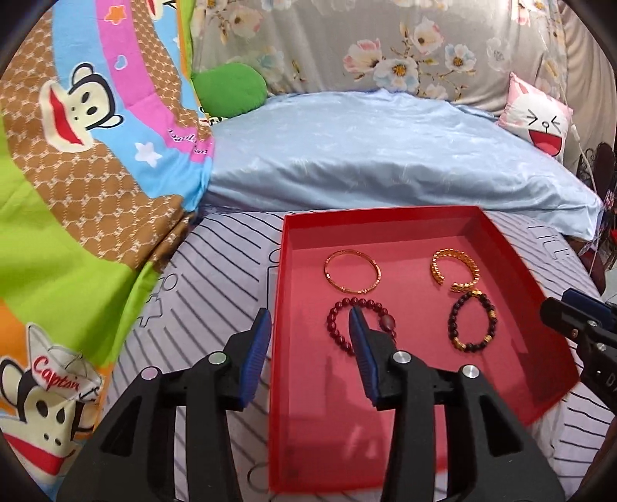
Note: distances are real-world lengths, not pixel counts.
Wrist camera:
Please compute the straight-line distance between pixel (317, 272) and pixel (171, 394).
about 19.8 centimeters

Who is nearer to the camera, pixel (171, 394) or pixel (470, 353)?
pixel (171, 394)

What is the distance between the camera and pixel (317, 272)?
about 24.8 centimeters

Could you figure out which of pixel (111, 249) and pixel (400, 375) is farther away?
pixel (111, 249)

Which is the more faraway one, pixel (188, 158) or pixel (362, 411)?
pixel (188, 158)

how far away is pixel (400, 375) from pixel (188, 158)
about 49.0 centimeters

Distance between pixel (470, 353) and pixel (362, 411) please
about 10.8 centimeters

